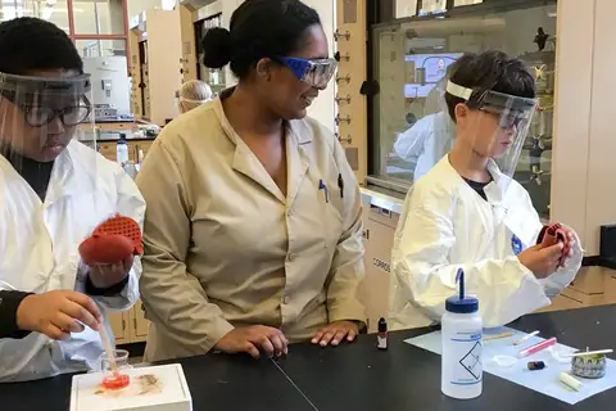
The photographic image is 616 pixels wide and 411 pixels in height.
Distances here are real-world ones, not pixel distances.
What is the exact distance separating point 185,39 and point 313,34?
4923mm

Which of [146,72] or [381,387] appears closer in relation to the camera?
[381,387]

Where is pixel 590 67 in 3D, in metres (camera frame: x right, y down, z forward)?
(0.76, -0.37, 1.98)

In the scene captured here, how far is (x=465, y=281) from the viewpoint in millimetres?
1475

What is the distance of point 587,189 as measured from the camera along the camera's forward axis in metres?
2.04

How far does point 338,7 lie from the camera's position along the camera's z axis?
330cm

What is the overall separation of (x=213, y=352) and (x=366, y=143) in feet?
6.33

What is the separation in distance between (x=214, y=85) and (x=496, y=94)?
4.12 metres

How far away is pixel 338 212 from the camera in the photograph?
1710 millimetres

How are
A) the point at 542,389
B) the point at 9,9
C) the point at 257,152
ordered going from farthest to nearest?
the point at 9,9 → the point at 257,152 → the point at 542,389

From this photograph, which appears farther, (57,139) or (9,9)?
(9,9)

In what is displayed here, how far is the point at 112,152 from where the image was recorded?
16.6ft

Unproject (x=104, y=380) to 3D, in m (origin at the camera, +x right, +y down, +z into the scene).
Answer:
(-0.31, 0.27, 1.13)

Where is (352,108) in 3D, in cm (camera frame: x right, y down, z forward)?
(20, -43, 328)

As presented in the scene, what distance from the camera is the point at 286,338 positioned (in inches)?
63.3

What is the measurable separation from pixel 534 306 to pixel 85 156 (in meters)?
0.95

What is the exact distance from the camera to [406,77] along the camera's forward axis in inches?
120

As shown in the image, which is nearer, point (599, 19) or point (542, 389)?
point (542, 389)

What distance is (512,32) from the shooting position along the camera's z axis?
2408 millimetres

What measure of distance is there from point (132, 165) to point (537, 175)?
86.6 inches

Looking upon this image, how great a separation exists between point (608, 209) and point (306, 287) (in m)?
0.97

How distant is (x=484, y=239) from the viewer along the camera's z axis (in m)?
1.64

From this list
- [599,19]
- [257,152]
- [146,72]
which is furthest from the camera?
[146,72]
